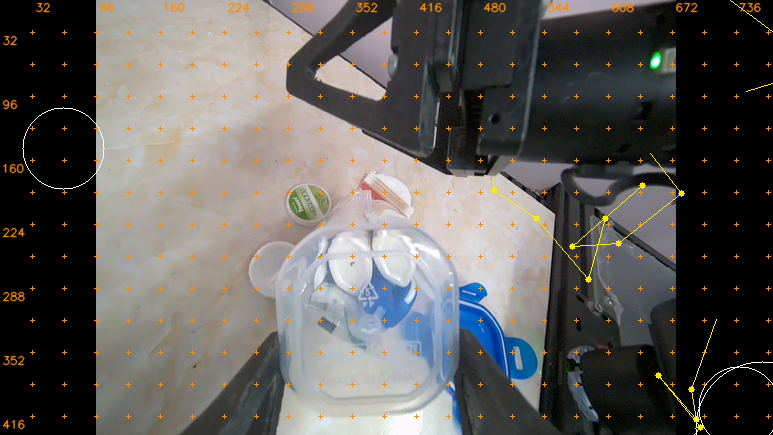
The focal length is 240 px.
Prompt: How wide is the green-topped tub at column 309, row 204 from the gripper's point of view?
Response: Roughly 0.047 m

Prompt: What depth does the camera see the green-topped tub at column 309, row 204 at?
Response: Roughly 0.262 m

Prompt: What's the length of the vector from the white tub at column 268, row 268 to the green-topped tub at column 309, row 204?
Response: Roughly 0.077 m

